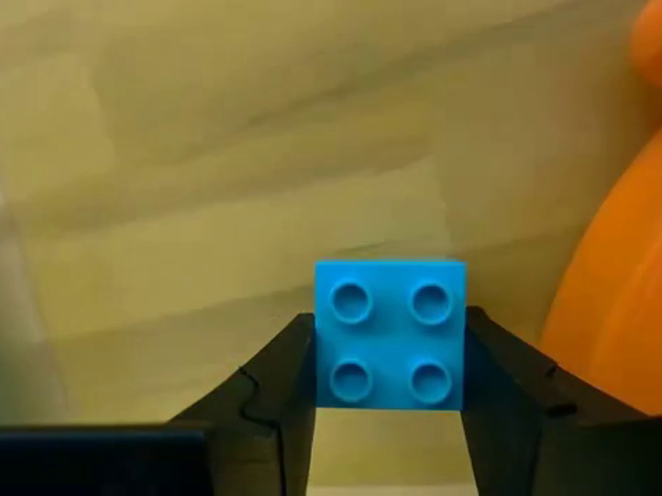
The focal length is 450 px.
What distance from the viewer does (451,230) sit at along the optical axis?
107 mm

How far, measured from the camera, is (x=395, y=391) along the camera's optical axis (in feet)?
0.29

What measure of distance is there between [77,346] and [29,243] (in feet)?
0.11

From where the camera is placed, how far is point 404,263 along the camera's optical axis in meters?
0.09

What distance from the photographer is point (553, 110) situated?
9.7 cm

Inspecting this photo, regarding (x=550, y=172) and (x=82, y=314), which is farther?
(x=82, y=314)

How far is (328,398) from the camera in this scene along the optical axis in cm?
9.0

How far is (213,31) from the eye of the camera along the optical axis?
10.8 cm

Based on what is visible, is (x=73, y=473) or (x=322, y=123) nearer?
(x=73, y=473)

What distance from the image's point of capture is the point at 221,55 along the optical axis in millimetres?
109

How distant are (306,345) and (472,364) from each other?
0.104ft

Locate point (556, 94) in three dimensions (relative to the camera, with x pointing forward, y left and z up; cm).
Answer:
(9.6, -4.9, 3.4)

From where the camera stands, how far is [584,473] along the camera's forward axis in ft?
0.17

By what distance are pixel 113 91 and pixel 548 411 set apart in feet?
0.40

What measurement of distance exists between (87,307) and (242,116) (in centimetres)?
7.5

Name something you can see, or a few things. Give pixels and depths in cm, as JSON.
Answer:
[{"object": "small light-blue block", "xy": [389, 335], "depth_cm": 8.9}]

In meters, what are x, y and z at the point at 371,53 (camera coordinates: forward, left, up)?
(0.102, -0.009, 0.045)

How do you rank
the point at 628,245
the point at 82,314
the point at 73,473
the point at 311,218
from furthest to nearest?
1. the point at 82,314
2. the point at 311,218
3. the point at 628,245
4. the point at 73,473
